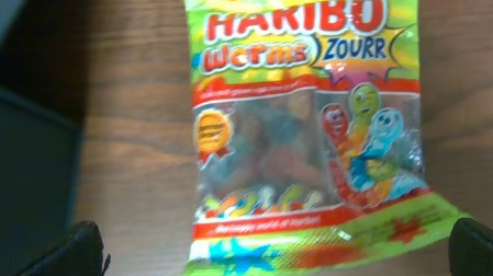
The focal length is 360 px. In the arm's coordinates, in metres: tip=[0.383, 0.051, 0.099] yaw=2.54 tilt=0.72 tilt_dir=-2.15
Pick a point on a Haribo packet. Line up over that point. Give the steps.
Haribo packet: at (318, 200)
Going straight down, the gripper lands at: (274, 237)
Gap right in the image ≈ 0.023 m
Gap up in the image ≈ 0.018 m
Image right, in the arm's axes = (cos(yaw), sin(yaw)) = (cos(2.54), sin(2.54)) = (-0.824, 0.566)
Image up, in the arm's axes = (-sin(yaw), cos(yaw)) = (-0.566, -0.824)
Move = gap right * image right + gap up * image up = 0.023 * (-0.824, 0.566) + 0.018 * (-0.566, -0.824) = (-0.029, -0.002) m
New position = tip + move = (0.383, 0.051) + (-0.029, -0.002) = (0.354, 0.049) m
Length of the move = sqrt((-0.029)^2 + (-0.002)^2) = 0.029 m
Lined up before moving (within 0.02 m)? 0.029 >= 0.02, so no
